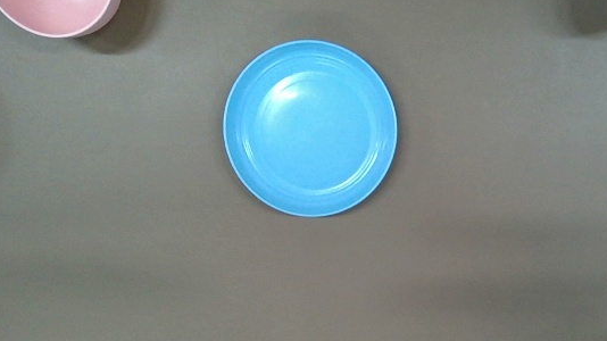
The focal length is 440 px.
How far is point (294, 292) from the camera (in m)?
0.572
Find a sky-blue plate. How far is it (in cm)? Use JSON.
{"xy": [312, 127], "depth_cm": 52.1}
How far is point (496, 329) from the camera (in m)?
0.586
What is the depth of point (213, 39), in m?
0.504
